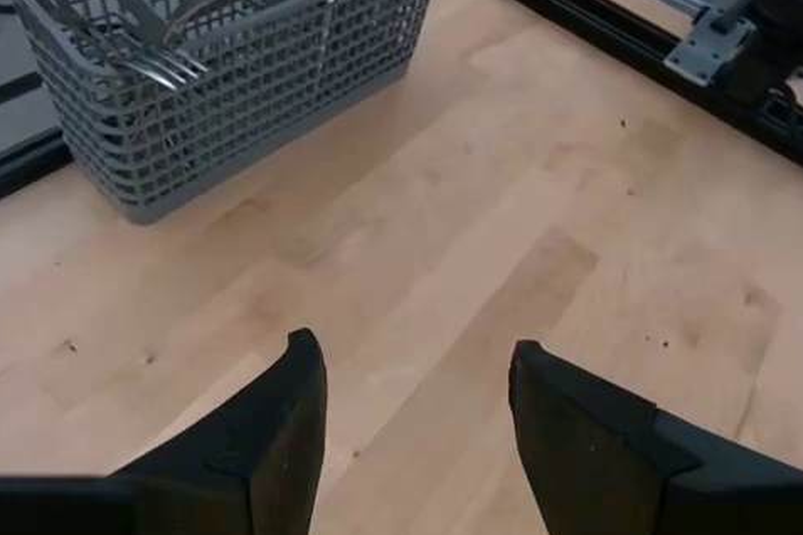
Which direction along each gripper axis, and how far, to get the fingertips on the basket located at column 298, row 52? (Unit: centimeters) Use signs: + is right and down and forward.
(-5.8, -7.1, 31.8)

